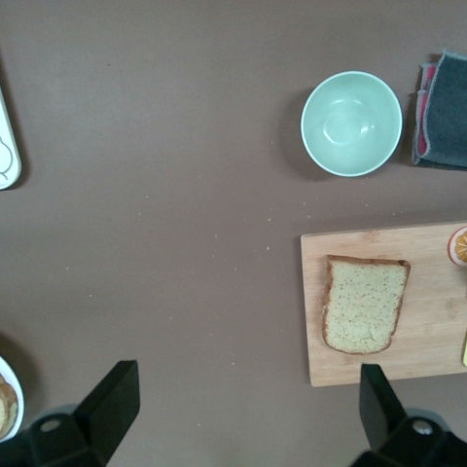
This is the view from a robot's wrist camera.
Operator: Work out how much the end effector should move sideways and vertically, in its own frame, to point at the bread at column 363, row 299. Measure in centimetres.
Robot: 13 centimetres right, 7 centimetres down.
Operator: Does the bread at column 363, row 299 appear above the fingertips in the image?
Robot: Yes.
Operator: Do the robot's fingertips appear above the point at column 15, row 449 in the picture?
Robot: Yes.
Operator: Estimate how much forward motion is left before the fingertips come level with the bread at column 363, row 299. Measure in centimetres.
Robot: ~35 centimetres.
